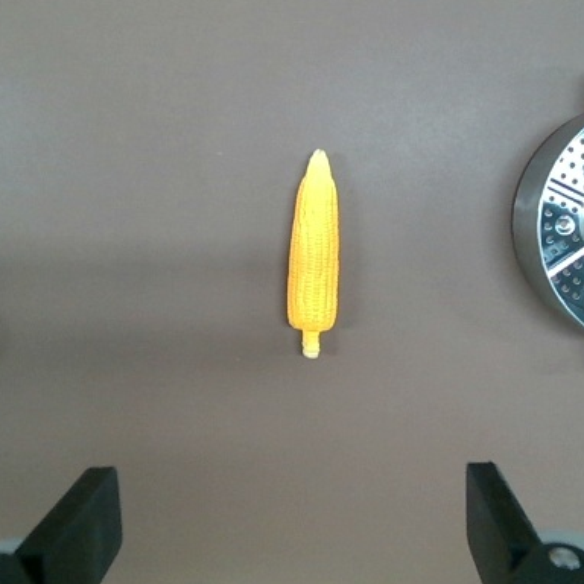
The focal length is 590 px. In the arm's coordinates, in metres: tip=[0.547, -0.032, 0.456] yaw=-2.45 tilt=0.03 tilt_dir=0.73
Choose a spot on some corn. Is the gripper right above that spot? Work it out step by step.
Corn: at (315, 242)
Spot straight below the gripper: (329, 271)
Gap right in the image: about -0.014 m
Gap up in the image: about 0.029 m
Image right, in the arm's axes = (cos(yaw), sin(yaw)) = (cos(-2.45), sin(-2.45)) = (-0.770, -0.638)
Image up, in the arm's axes = (-sin(yaw), cos(yaw)) = (0.638, -0.770)
Move = gap right * image right + gap up * image up = -0.014 * (-0.770, -0.638) + 0.029 * (0.638, -0.770) = (0.029, -0.013) m
Goal = tip + move = (0.547, -0.032) + (0.029, -0.013) = (0.576, -0.045) m
Length of the move = sqrt(0.029^2 + (-0.013)^2) = 0.032 m
Lined up (within 0.02 m)? 0.032 >= 0.02, so no
